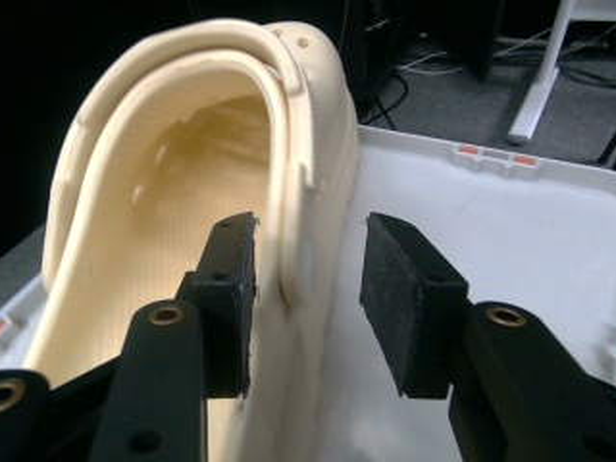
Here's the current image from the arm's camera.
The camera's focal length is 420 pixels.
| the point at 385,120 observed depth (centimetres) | 164 |
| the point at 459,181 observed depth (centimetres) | 23 |
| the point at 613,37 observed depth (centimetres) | 169 |
